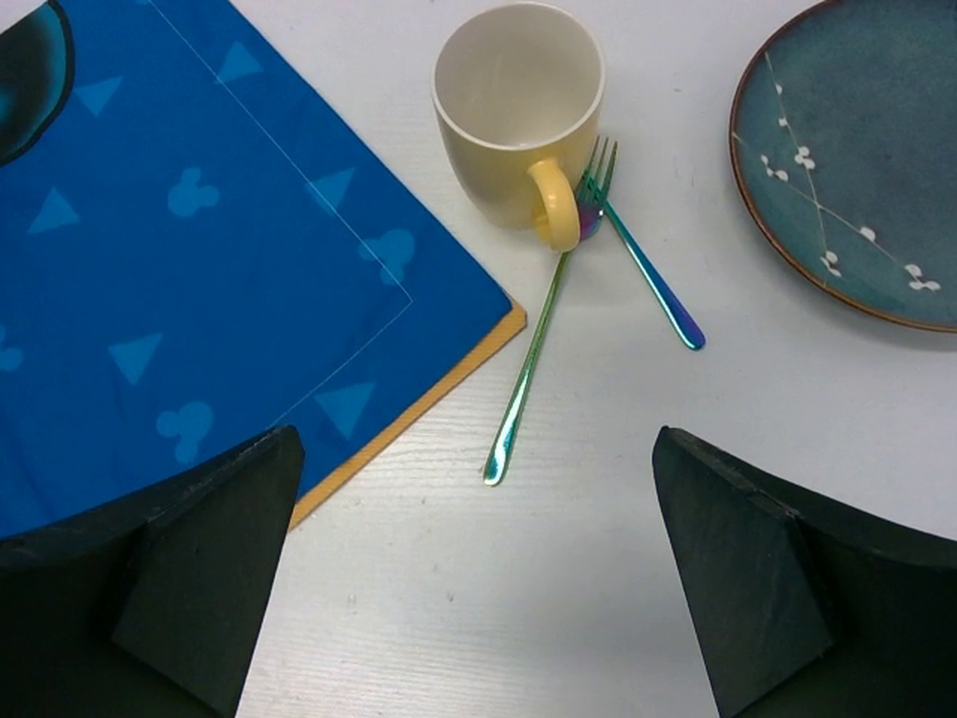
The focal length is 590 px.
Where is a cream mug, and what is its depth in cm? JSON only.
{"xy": [519, 74], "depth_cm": 29.9}
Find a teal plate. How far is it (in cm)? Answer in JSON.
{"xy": [845, 100], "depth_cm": 34.3}
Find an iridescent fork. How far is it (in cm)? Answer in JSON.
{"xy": [592, 187], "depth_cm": 35.0}
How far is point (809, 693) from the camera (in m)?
0.078
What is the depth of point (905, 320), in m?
0.292
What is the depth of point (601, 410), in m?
0.325
